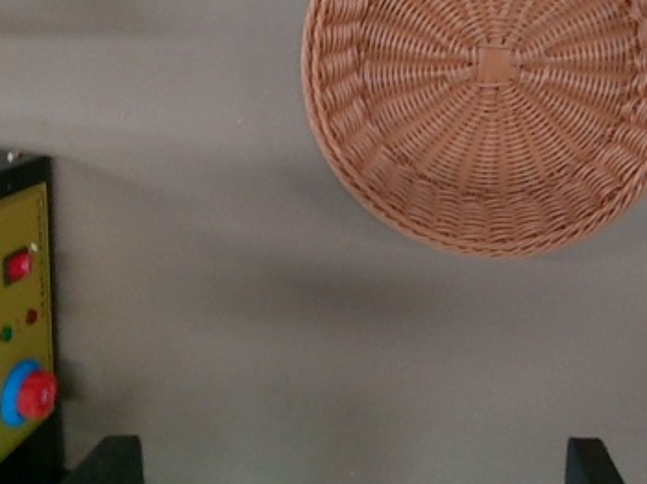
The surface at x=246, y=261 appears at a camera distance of 66.5 cm.
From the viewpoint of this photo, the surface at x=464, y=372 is 65.4 cm away.
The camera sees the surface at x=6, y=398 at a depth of 64.7 cm.
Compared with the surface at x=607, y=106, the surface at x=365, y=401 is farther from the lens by 14.3 cm.
